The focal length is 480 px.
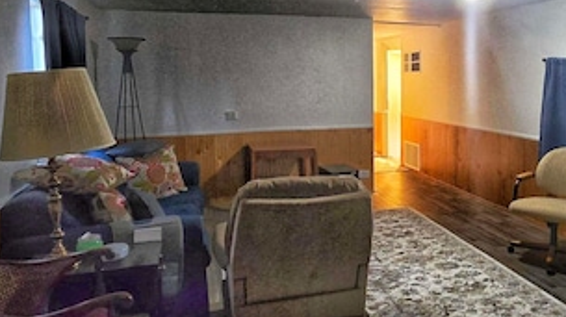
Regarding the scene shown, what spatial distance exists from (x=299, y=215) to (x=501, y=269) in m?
2.05

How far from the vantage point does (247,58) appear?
19.1 feet

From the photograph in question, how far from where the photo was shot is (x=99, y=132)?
212 cm

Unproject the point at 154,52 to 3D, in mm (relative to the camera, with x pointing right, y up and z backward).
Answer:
(-1398, 1226, -5681)

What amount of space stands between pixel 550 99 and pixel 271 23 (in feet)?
10.9

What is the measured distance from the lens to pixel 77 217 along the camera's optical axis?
9.66 ft

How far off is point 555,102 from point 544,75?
0.34 m

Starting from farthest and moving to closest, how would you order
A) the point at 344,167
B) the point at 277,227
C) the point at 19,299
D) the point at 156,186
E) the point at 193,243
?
the point at 344,167 → the point at 156,186 → the point at 193,243 → the point at 277,227 → the point at 19,299

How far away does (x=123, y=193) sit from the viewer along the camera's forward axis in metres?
3.48

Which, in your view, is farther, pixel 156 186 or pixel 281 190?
pixel 156 186

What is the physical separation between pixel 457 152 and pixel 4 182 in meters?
4.92

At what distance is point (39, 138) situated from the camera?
2043 mm

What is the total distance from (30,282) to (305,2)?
3.83m

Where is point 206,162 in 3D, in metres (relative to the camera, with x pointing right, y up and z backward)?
(-0.84, -0.02, -5.92)

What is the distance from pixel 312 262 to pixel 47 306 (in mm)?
1089

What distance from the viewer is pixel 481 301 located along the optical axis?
3021mm

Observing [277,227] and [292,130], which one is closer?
[277,227]

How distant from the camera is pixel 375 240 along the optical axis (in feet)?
14.1

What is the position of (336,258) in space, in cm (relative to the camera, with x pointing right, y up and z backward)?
(29, -49, -243)

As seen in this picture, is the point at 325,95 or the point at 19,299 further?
the point at 325,95

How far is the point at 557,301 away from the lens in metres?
2.94

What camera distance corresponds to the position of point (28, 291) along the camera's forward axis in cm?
182

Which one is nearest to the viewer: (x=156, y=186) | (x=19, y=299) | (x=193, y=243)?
(x=19, y=299)
